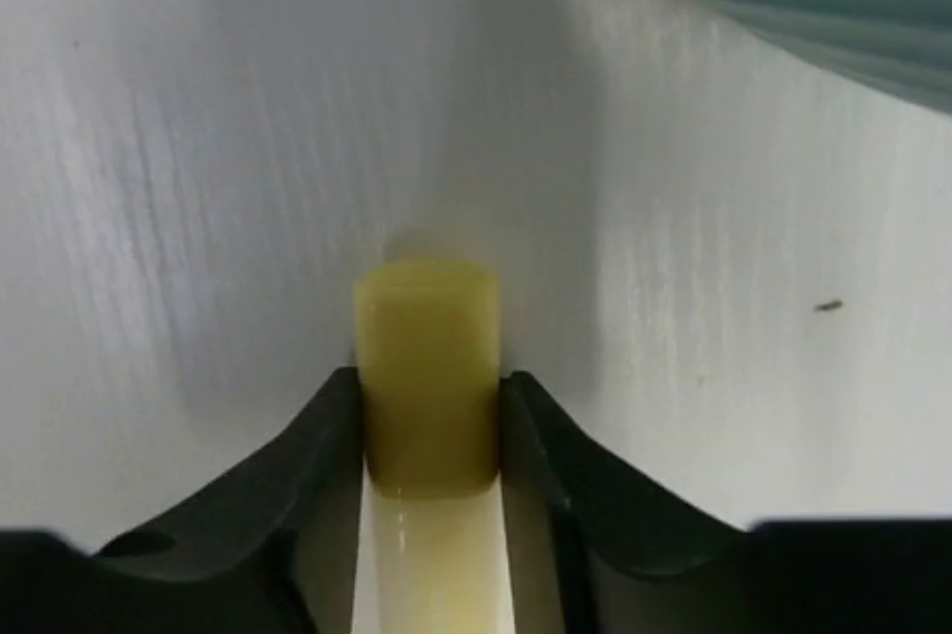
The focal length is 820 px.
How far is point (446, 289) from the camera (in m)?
0.13
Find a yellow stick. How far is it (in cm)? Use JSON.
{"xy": [428, 376], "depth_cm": 13.0}
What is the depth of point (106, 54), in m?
0.13
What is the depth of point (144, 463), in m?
0.15
